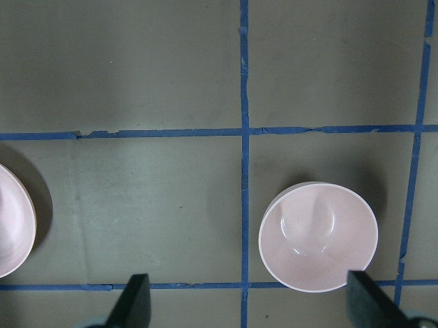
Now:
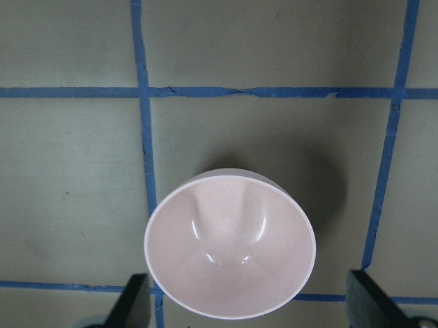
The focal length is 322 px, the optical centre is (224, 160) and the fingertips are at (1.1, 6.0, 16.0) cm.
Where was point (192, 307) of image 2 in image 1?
[286, 284]
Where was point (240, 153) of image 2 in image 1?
[312, 172]
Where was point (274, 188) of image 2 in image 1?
[345, 192]
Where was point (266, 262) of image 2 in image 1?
[334, 253]
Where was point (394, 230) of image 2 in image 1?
[421, 226]
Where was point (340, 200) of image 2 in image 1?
[382, 204]
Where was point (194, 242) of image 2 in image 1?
[280, 240]
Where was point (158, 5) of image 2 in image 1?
[259, 75]
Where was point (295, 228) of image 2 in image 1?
[359, 224]
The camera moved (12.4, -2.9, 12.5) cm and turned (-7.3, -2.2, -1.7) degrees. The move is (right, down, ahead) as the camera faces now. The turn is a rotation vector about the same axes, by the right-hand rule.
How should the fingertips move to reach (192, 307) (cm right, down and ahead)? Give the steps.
In image 1: (286, 284)
Lens distortion: small
With the camera's turn undone = (286, 284) rotated by (7.3, 2.2, 1.7) degrees = (293, 241)
Parallax in x = 293 − 192 = 101 px
Pixels from centre = 293 − 224 = 69 px
Depth = (focal length × move right − pixels from centre × move ahead) / parallax = (322 × 12.4 − 69 × 12.5) / 101 = (3992.8 − 862.5) / 101 = 3130.3 / 101 = 31.0 cm
Right of the camera = (x − centre x) × depth / focal length = (192 − 224) × 31.0 / 322 = -3.1 cm
Down from the camera = (y − centre y) × depth / focal length = (307 − 160) × 31.0 / 322 = 14.2 cm
Offset = (right, down, depth) − fingertips = (-3.1, 14.2, 31.0) − (1.1, 6.0, 16.0) = (-4.2, 8.2, 15.0) cm
Between the fingers? no
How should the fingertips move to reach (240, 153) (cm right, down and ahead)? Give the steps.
In image 1: (312, 172)
Lens distortion: small
With the camera's turn undone = (312, 172) rotated by (7.3, 2.2, 1.7) degrees = (326, 134)
Parallax in x = 326 − 240 = 86 px
Pixels from centre = 326 − 224 = 102 px
Depth = (focal length × move right − pixels from centre × move ahead) / parallax = (322 × 12.4 − 102 × 12.5) / 86 = (3992.8 − 1275) / 86 = 2717.8 / 86 = 31.6 cm
Right of the camera = (x − centre x) × depth / focal length = (240 − 224) × 31.6 / 322 = 1.6 cm
Down from the camera = (y − centre y) × depth / focal length = (153 − 160) × 31.6 / 322 = -0.7 cm
Offset = (right, down, depth) − fingertips = (1.6, -0.7, 31.6) − (1.1, 6.0, 16.0) = (0.5, -6.7, 15.6) cm
Between the fingers? no
